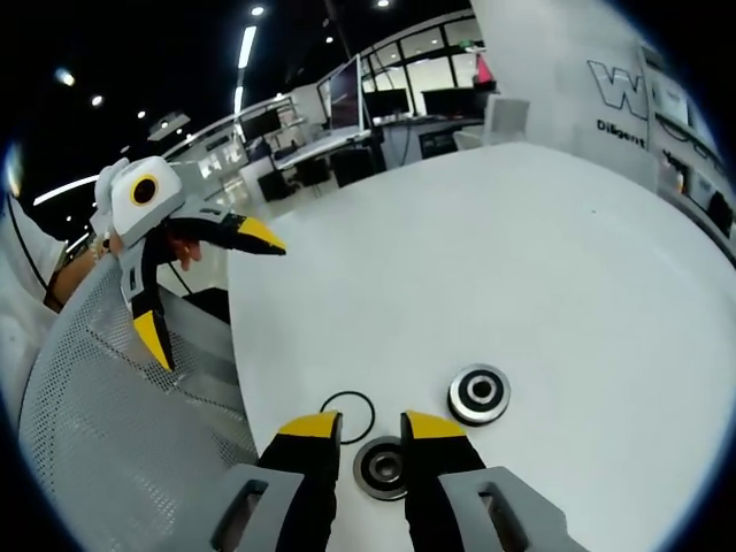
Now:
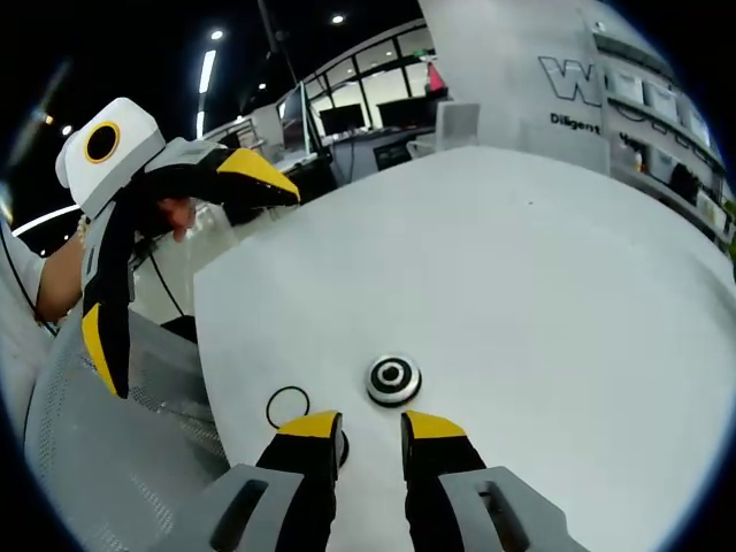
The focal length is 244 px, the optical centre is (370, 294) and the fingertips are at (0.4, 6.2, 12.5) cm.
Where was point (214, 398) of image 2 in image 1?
[249, 391]
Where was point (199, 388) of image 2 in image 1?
[230, 374]
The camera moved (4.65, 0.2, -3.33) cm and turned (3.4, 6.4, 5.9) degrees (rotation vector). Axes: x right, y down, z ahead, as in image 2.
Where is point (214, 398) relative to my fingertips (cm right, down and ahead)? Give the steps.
In image 1: (249, 391)
Lens distortion: too large to triangulate
Depth ≈ 20.4 cm
Right of the camera ≈ -16.7 cm
Down from the camera ≈ 11.1 cm
Offset = (right, down, depth) − fingertips = (-16.7, 11.1, 20.4) − (0.4, 6.2, 12.5) = (-17.1, 4.9, 7.9) cm
Between the fingers? no
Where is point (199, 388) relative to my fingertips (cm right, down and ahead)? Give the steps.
In image 1: (230, 374)
Lens distortion: too large to triangulate
Depth ≈ 24.8 cm
Right of the camera ≈ -22.8 cm
Down from the camera ≈ 12.5 cm
Offset = (right, down, depth) − fingertips = (-22.8, 12.5, 24.8) − (0.4, 6.2, 12.5) = (-23.2, 6.3, 12.3) cm
Between the fingers? no
